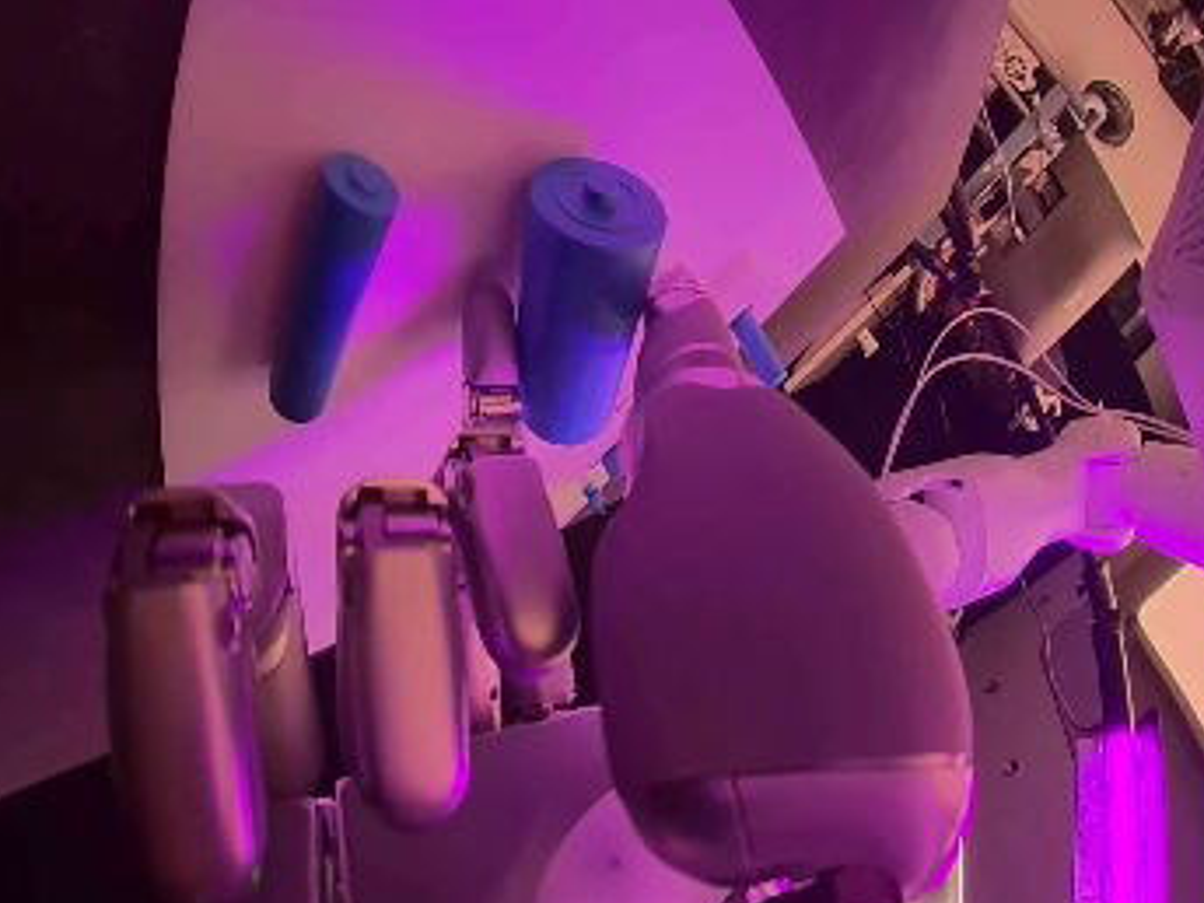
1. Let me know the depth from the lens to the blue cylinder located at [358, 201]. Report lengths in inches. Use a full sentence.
Relative to the camera, the blue cylinder located at [358, 201] sits at a depth of 2.7 inches.
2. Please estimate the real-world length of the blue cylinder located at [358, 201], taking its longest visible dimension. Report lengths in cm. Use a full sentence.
The longest measurement of the blue cylinder located at [358, 201] is around 4.8 centimetres.
